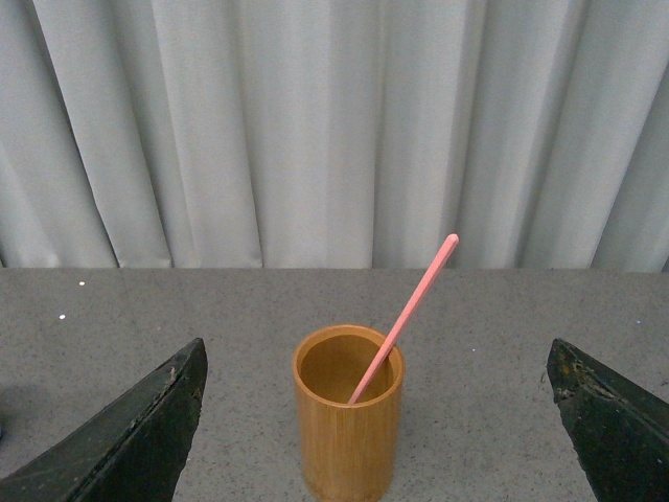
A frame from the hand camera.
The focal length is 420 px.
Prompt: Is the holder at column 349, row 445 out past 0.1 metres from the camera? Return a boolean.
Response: true

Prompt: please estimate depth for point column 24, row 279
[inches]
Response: Its depth is about 24.0 inches.

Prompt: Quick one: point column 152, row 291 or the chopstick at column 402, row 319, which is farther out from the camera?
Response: Farther: point column 152, row 291

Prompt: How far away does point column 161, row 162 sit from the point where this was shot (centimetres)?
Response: Estimated at 57.2 centimetres.

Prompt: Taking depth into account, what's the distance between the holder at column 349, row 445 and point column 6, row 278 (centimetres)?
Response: 60.1 centimetres

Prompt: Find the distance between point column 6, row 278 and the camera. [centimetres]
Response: Roughly 61.1 centimetres.

